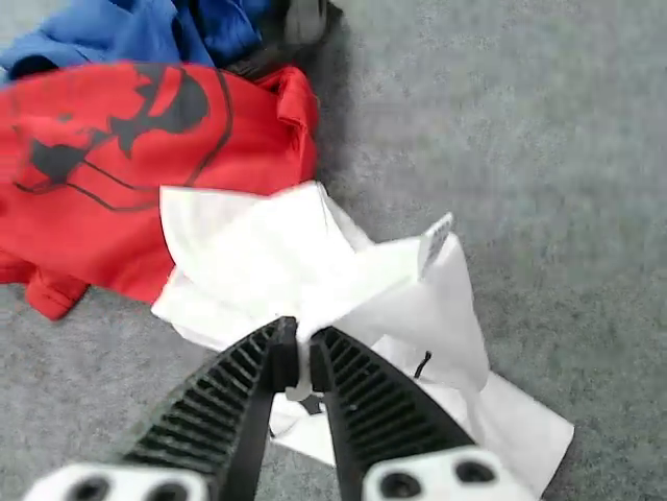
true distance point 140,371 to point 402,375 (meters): 0.240
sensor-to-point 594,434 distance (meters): 0.264
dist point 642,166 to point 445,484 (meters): 0.314
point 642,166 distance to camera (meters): 0.307
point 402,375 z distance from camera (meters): 0.103
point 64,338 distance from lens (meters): 0.309
